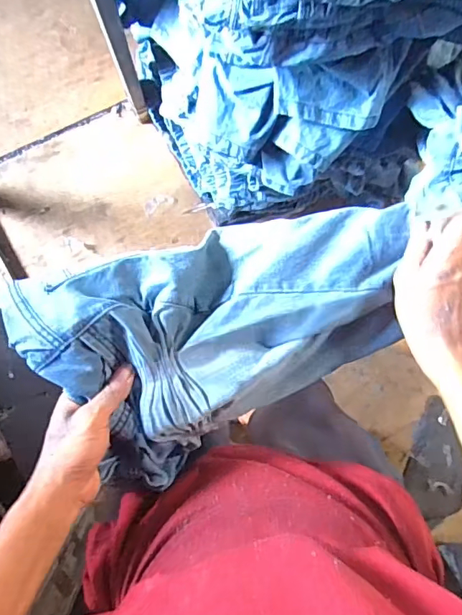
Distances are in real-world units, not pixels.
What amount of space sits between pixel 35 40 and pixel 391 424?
1.52m

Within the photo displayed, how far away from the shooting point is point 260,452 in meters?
0.52

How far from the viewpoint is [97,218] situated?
4.509ft

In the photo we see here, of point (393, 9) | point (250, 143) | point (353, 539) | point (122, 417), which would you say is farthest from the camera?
point (250, 143)

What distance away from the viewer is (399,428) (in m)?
1.52

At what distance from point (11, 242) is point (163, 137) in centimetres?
50.9

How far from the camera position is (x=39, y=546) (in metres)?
0.38

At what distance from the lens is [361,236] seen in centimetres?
50.2

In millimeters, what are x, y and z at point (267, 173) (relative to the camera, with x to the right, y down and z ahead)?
(68, -249, 919)

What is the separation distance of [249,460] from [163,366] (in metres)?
0.14

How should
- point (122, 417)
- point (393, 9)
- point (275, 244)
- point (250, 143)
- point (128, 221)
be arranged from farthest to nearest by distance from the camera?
point (128, 221), point (250, 143), point (393, 9), point (275, 244), point (122, 417)

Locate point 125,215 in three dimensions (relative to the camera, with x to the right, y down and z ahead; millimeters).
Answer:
(-298, -260, 1388)

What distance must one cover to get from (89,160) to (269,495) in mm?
1193

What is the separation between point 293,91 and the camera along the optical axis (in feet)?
2.62

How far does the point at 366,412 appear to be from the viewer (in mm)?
1534

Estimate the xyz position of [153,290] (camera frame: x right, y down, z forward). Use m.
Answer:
(-0.073, -0.016, 0.457)

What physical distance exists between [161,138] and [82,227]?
33.4 centimetres

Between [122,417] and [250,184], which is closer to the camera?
[122,417]

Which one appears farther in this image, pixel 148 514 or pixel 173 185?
pixel 173 185

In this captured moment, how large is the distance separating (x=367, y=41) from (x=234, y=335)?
526 millimetres

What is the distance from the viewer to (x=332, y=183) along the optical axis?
1.40 m

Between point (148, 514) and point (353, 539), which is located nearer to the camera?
point (353, 539)

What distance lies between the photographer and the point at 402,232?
50.7 cm
